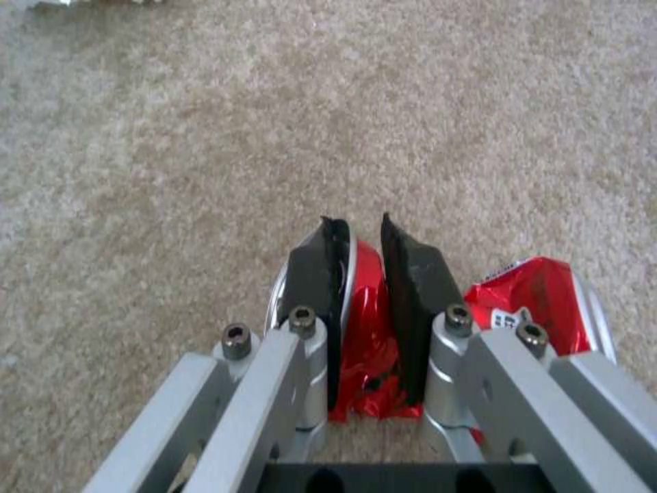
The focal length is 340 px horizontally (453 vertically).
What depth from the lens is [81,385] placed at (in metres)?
0.13

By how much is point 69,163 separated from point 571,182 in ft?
0.92

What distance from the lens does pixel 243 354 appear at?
0.08 m

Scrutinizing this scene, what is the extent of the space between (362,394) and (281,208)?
0.08m

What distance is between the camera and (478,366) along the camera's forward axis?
0.07 metres

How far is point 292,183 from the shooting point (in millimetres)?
180

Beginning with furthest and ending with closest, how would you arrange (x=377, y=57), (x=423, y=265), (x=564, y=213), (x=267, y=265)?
1. (x=377, y=57)
2. (x=564, y=213)
3. (x=267, y=265)
4. (x=423, y=265)

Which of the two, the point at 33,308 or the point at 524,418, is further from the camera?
the point at 33,308

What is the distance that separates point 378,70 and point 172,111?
0.13 m

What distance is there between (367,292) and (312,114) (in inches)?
4.68

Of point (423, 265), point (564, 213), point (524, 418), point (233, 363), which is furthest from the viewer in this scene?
point (564, 213)

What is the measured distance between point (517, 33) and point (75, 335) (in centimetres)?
31.9

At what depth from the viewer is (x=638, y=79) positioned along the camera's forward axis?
242 mm

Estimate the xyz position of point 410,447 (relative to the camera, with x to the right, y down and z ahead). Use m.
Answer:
(0.032, 0.059, 0.129)

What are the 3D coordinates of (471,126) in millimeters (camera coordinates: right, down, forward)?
(89, -57, 208)

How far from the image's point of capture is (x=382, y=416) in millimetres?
124

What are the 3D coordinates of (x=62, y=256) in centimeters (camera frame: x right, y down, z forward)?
(-12.3, 0.3, 15.3)

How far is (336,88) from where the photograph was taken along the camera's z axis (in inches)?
8.44

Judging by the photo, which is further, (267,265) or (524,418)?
(267,265)

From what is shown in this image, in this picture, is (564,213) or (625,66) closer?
(564,213)

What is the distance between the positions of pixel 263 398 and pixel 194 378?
1.8 centimetres

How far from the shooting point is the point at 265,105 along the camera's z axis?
204 millimetres

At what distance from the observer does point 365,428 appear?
5.16 inches
